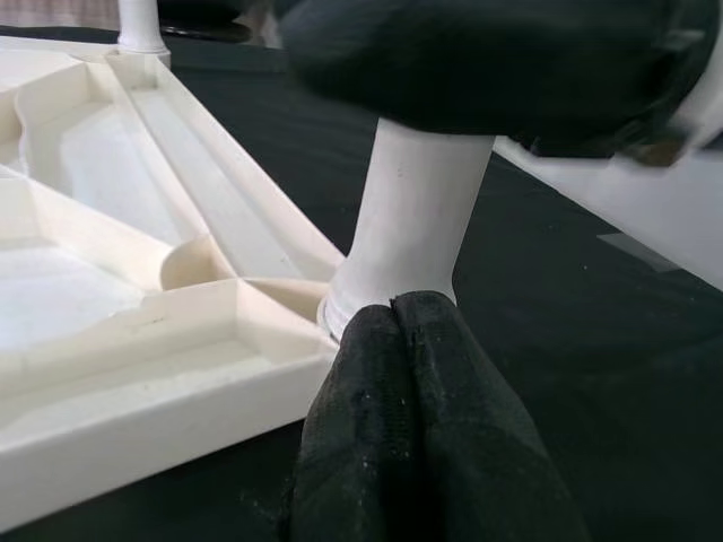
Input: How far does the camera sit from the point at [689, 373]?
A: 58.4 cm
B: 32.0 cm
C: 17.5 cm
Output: B
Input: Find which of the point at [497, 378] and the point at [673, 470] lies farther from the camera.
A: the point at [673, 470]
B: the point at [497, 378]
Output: A
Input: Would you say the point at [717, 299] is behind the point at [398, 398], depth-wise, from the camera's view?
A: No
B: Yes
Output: B
